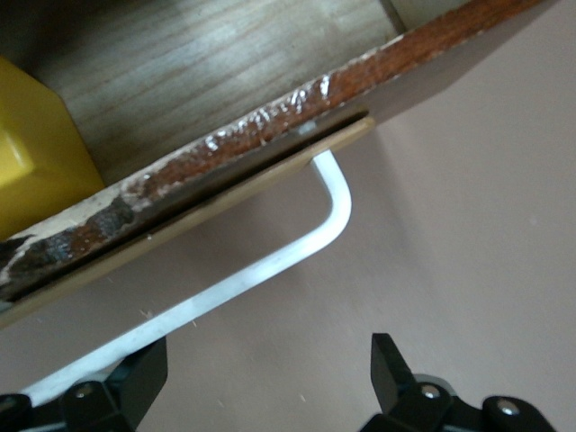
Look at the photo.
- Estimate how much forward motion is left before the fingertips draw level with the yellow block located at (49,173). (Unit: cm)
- It's 1.4 centimetres.
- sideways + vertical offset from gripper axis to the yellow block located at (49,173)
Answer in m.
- To line the gripper up with the yellow block located at (49,173) in its own frame, it should move 0.109 metres left and 0.084 metres up.
